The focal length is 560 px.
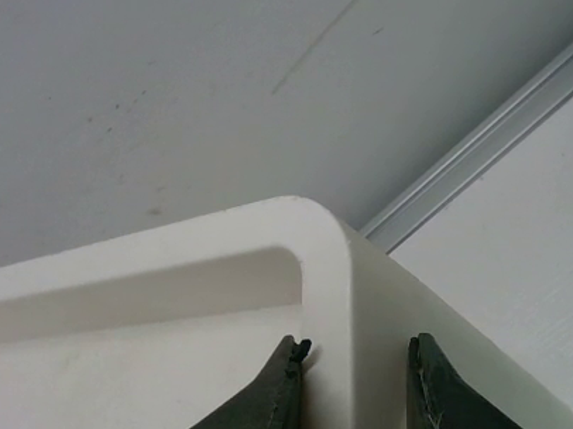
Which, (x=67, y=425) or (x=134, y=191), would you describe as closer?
(x=67, y=425)

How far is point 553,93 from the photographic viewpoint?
447 mm

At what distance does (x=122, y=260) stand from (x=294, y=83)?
0.265m

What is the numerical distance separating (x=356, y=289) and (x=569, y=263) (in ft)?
0.958

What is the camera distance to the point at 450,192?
464 mm

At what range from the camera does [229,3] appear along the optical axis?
0.372 m

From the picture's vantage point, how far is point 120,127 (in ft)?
1.302

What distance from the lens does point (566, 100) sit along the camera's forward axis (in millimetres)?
436

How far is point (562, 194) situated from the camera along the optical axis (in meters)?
0.390

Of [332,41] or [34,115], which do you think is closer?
[34,115]

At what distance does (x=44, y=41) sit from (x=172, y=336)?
22.4cm

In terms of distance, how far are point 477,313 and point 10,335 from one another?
292 millimetres

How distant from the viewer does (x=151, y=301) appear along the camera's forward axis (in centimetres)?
19.9

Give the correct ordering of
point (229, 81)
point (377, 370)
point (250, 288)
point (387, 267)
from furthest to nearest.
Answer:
point (229, 81)
point (250, 288)
point (387, 267)
point (377, 370)

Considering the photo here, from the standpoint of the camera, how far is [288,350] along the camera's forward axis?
0.130 m

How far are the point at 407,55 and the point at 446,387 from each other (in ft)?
1.234

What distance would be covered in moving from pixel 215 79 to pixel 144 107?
51mm

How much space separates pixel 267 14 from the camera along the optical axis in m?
0.384

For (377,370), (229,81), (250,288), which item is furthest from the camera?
(229,81)

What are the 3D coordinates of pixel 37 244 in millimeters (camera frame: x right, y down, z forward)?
(-180, 23, 429)

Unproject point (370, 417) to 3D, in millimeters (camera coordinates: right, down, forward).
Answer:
(19, 45, 120)

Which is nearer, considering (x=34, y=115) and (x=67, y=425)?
(x=67, y=425)

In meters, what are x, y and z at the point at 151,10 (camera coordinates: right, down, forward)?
(-0.080, -0.123, 0.360)
